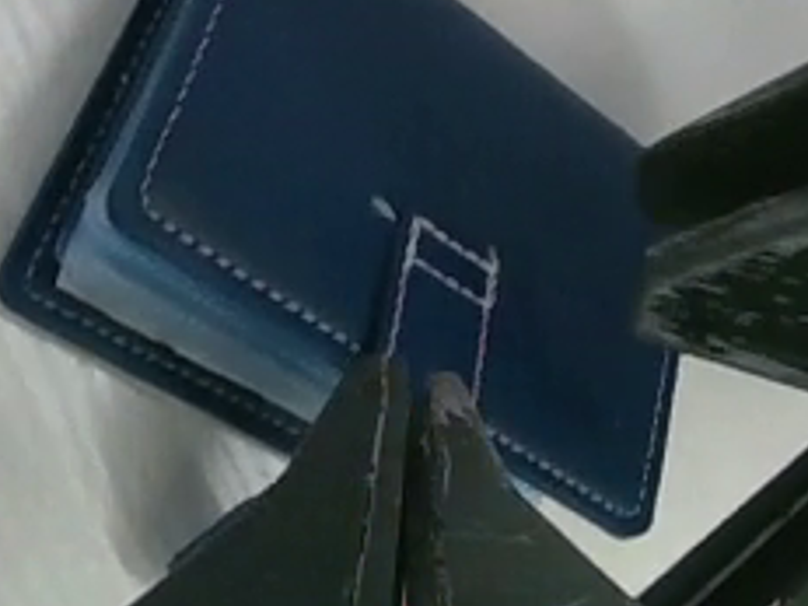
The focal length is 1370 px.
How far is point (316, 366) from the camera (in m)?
0.194
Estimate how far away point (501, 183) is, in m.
0.221
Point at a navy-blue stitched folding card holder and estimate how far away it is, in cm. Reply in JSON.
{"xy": [316, 169], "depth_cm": 19.7}
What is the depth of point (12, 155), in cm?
20.1
